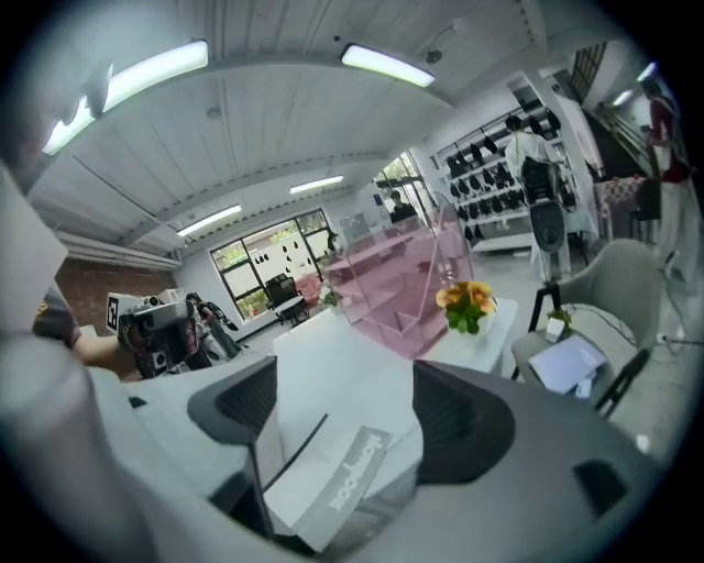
Prompt: Quick one: depth of the surface at (378, 323)? Roughly is fine.
Response: Somewhere near 37 cm.

Prompt: When you look at this photo, can you tell me which of the two, the surface at (257, 189) or the surface at (349, 418), is positioned farther away from the camera that took it?
Response: The surface at (257, 189) is further away.

Prompt: Along the viewing direction, how far away is the surface at (276, 351)? Roughly is fine.
Response: 70 cm from the camera.

Prompt: Give me the range from the camera to the surface at (481, 269). Roughly is fine.
Response: 212 cm.

Prompt: If I'm looking through this camera, how far away is the surface at (328, 333)? Roughly is fine.
Response: Its depth is about 67 cm.

Prompt: please estimate depth for the surface at (292, 144)
Roughly is fine.
Response: The depth is 204 cm.

